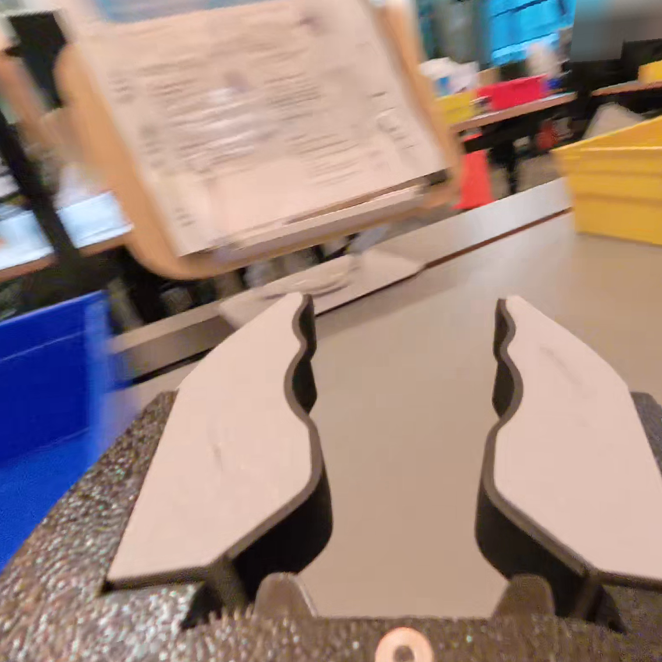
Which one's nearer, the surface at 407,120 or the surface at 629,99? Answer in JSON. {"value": "surface at 407,120"}
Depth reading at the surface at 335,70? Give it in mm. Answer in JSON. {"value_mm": 493}
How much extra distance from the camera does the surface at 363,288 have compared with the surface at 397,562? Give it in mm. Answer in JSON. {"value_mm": 334}
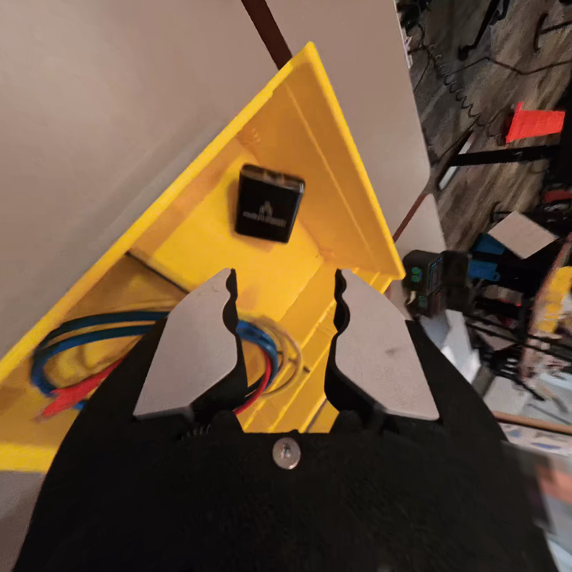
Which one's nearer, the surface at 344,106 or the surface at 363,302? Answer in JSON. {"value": "surface at 363,302"}
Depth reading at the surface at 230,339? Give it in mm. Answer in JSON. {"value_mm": 82}
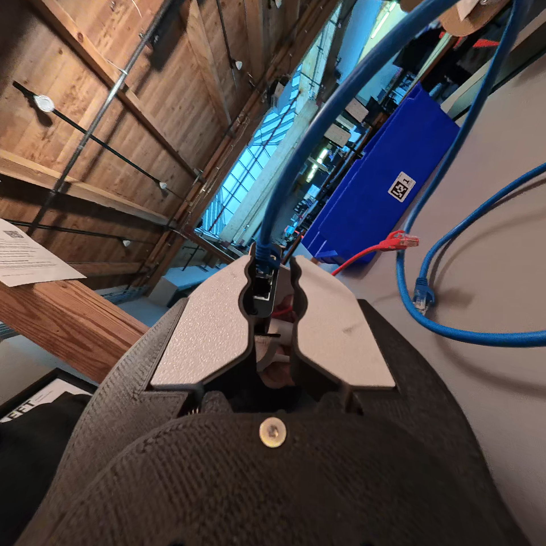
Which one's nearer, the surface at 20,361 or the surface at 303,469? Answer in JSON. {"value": "surface at 303,469"}
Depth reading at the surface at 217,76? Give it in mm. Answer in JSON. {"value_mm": 3570}
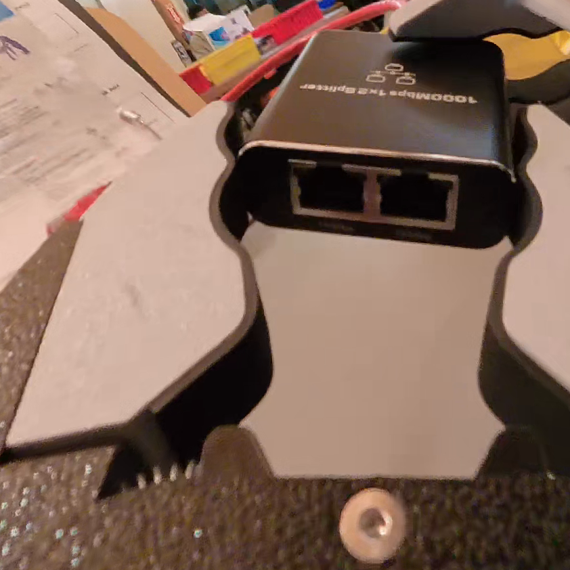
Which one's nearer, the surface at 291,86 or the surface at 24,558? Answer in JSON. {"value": "surface at 24,558"}
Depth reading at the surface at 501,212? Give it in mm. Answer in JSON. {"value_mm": 103}
